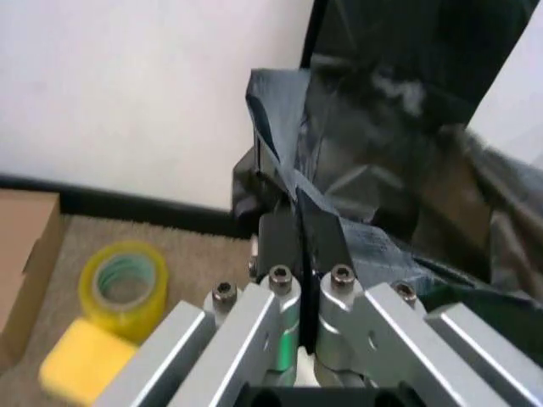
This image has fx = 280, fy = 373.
The 3D distance between the yellow sponge near (85, 363) and the spot at pixel (147, 109) comes to 28.6 cm.
The direct distance between the spot at pixel (115, 109) and the spot at pixel (518, 149) works out to 77.3 cm.
Comparing how far the yellow sponge near (85, 363) and the spot at pixel (180, 266) are from the camera, the nearer is the yellow sponge near (85, 363).
The estimated depth of the spot at pixel (115, 109) from the camera is 43.4 cm.
From the viewpoint of this photo, the spot at pixel (147, 109) is 44.0 cm away.
In camera coordinates, the spot at pixel (163, 63) has a depth of 40.8 cm.
Measured from the camera, the spot at pixel (518, 149) is 57.0 cm away.
